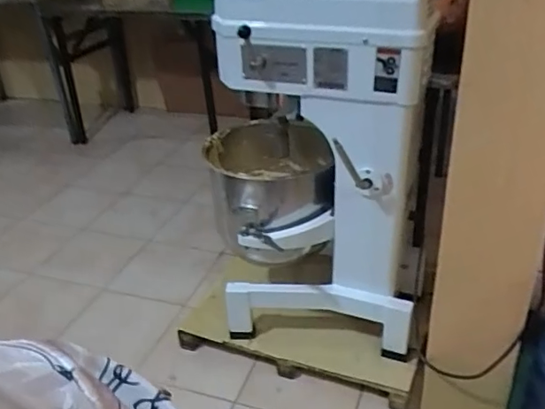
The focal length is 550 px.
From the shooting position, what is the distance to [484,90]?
2.844 ft

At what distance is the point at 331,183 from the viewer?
1.323m

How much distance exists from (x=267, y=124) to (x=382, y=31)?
0.517 metres

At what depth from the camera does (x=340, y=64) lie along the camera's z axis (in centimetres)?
111.1

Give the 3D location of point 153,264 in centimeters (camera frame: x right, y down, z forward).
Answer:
(-43.0, 21.6, 200.1)

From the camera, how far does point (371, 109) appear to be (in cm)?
116.8

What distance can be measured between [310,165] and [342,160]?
40.8 centimetres

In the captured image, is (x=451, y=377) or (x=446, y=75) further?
(x=446, y=75)

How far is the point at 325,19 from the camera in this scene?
1.083m

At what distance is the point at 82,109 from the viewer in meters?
2.801

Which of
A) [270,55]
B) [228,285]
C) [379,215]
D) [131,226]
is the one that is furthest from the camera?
[131,226]

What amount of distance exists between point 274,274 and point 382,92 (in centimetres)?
80.5

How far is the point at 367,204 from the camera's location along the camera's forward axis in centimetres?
128.7

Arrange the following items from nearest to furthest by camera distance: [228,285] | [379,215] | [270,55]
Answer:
[270,55] < [379,215] < [228,285]

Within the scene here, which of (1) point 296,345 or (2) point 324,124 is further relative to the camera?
(1) point 296,345

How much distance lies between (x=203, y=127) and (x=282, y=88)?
5.531 ft

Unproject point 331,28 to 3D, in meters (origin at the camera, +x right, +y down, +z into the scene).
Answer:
(0.115, -0.344, 1.086)

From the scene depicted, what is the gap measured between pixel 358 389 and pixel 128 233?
1063 mm

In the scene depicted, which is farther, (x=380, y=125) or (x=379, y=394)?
(x=379, y=394)

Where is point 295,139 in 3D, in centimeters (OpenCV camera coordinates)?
(6.5, -18.1, 154.0)

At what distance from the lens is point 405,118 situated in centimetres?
118.0

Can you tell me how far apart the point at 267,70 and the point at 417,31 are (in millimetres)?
316

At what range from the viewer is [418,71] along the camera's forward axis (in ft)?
3.540
